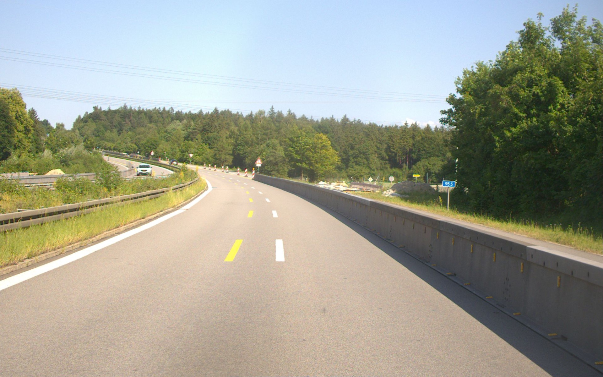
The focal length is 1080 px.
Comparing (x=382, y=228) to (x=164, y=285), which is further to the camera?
(x=382, y=228)

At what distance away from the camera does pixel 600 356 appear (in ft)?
28.1

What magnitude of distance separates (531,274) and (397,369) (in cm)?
318

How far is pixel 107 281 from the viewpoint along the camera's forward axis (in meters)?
14.9

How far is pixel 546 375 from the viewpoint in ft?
26.5

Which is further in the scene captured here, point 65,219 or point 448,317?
point 65,219

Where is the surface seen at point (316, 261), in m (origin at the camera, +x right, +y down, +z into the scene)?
(0.28, 1.30, 18.21)

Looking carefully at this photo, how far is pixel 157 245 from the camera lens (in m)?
21.8

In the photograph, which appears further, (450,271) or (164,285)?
(450,271)

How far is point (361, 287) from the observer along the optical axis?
559 inches

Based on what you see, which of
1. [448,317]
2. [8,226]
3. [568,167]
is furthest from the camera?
[568,167]

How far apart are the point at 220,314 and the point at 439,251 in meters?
7.29

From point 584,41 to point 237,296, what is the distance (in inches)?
1566

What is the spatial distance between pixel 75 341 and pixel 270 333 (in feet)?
5.98

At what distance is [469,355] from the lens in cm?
902

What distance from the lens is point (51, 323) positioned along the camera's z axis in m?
10.8

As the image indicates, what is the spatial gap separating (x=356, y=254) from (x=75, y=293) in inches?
293

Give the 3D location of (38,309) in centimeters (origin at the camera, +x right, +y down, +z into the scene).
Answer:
(-286, 136, 1177)

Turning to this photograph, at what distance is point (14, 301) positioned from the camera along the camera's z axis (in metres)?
12.4

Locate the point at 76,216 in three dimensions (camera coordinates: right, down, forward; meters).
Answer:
(-5.02, 0.72, 24.25)

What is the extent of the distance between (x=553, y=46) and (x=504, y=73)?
671 centimetres

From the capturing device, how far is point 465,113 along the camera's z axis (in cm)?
6922

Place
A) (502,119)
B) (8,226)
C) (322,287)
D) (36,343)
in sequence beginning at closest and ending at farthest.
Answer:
(36,343) → (322,287) → (8,226) → (502,119)
